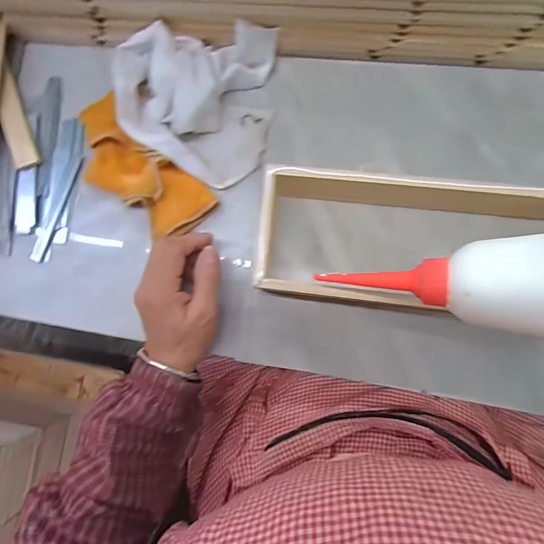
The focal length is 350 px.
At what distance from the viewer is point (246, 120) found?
35.0 cm

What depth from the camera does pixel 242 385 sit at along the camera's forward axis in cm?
39.7

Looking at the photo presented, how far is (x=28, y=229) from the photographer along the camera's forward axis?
36.3 cm

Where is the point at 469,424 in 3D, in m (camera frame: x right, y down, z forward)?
(0.194, 0.150, 0.346)

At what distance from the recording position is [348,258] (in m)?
0.332

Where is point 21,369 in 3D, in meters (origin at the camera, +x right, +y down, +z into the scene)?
(-0.439, 0.171, 0.618)

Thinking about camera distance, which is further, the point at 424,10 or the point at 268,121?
the point at 268,121

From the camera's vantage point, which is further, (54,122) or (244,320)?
(54,122)

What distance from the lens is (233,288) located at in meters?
0.341

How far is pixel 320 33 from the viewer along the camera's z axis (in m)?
0.324

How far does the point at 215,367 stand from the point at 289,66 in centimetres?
33.0

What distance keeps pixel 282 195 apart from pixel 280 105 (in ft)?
0.308

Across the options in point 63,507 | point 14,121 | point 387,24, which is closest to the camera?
point 63,507

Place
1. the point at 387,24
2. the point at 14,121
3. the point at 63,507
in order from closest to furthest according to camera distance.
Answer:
the point at 63,507, the point at 387,24, the point at 14,121

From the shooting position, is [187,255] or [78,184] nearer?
[187,255]

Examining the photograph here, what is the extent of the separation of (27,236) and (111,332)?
0.136 meters

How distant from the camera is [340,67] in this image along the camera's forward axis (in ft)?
1.134

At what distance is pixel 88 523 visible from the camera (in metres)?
0.252

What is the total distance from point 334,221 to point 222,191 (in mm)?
116

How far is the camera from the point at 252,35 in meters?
0.322

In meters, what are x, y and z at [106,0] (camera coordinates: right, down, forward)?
(-0.146, -0.239, 0.311)

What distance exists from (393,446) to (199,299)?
0.212 m

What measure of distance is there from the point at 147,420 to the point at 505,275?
262mm
